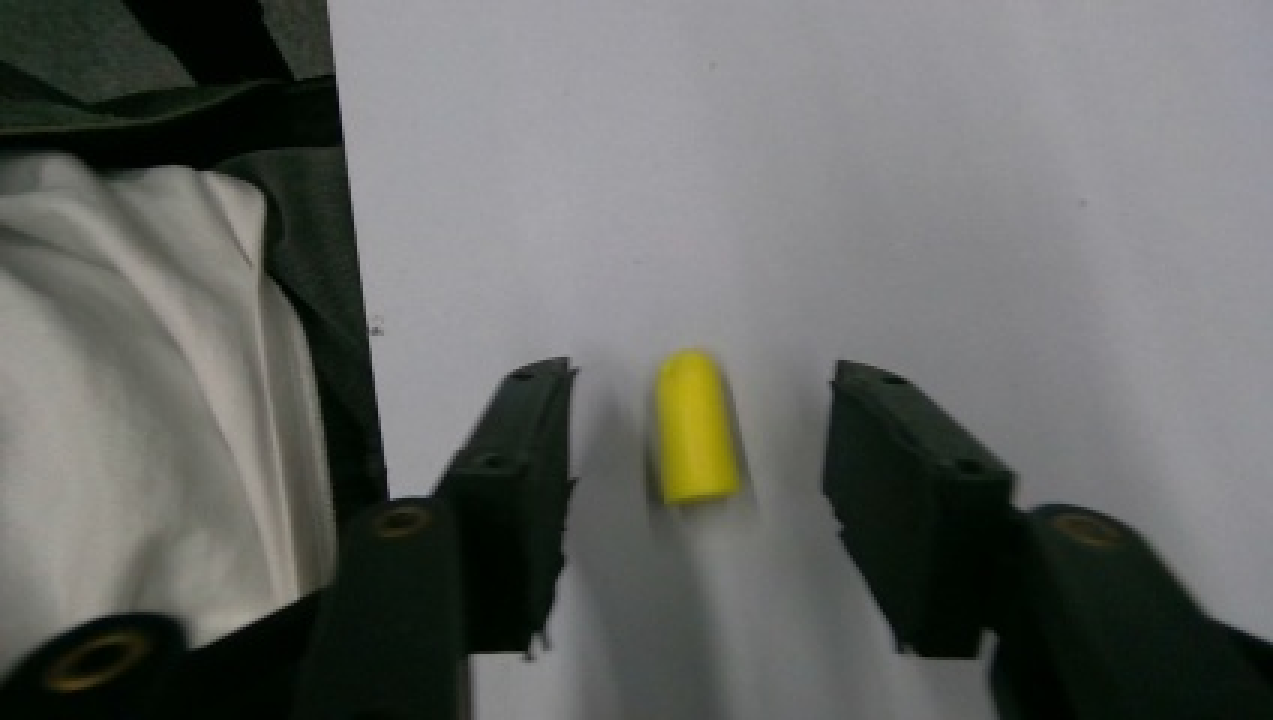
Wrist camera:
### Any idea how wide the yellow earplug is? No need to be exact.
0.01 m

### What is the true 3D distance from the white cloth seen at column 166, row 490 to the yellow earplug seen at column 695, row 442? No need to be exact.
0.18 m

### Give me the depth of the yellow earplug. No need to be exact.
0.10 m

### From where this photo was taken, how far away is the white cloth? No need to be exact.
0.19 m

